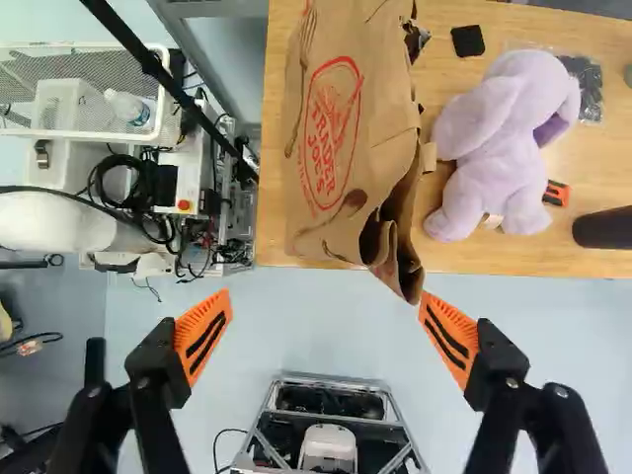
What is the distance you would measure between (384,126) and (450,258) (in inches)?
14.59

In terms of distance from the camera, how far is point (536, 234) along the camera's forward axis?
0.481 metres

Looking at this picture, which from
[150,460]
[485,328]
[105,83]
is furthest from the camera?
[105,83]

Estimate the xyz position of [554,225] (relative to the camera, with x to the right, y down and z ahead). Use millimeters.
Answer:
(474, -44, 481)

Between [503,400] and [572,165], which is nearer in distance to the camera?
[503,400]

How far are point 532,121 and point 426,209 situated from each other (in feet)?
0.671

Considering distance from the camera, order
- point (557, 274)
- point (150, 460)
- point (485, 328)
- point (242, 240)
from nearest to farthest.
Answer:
point (150, 460), point (485, 328), point (557, 274), point (242, 240)

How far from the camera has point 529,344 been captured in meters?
1.162

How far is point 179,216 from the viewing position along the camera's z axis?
29.15 inches

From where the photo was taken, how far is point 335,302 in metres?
1.172

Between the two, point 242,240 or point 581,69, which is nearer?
point 581,69

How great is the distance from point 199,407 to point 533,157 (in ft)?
5.107

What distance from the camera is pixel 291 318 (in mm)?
1174

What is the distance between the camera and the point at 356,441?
803 mm

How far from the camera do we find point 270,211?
49.1 centimetres

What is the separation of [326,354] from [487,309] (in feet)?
2.706

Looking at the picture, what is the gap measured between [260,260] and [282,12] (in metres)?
0.545

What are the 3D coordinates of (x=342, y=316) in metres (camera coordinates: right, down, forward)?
(0.086, 0.344, 1.171)

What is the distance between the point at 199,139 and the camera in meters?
0.705

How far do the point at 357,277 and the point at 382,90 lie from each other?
40.37 inches

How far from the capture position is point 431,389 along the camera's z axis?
1162 mm

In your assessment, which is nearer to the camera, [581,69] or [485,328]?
[485,328]

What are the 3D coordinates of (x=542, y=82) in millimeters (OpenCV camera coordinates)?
(298, -225, 313)
